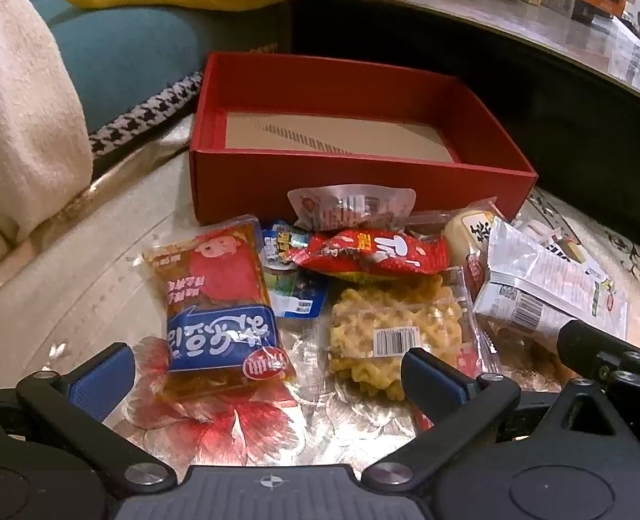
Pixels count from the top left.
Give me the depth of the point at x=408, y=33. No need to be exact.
42cm
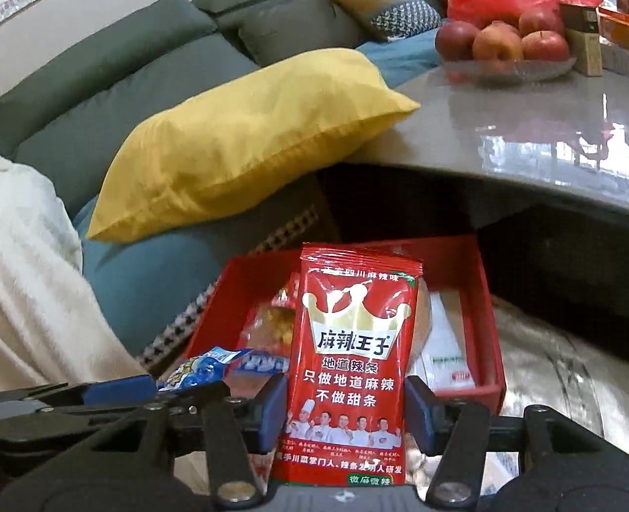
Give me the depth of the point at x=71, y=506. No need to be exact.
4cm
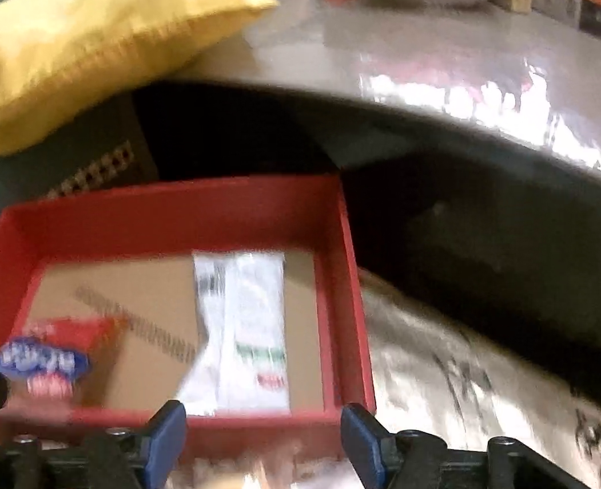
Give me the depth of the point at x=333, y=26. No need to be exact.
37cm
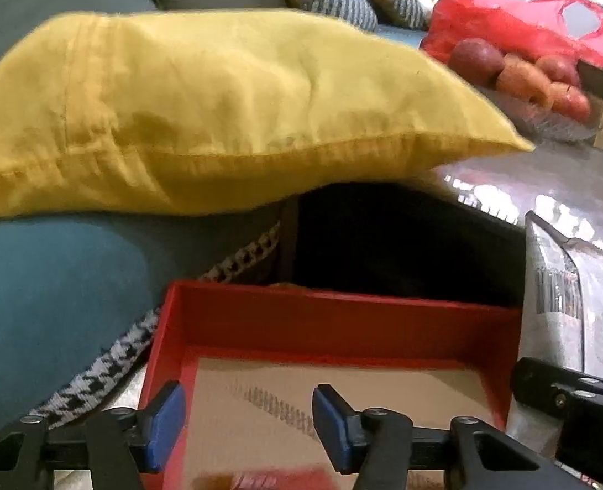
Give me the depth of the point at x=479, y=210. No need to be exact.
28cm
